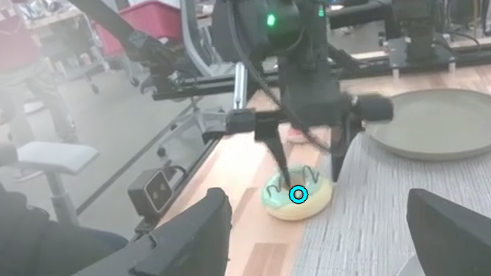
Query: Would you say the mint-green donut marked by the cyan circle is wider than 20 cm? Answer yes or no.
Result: no
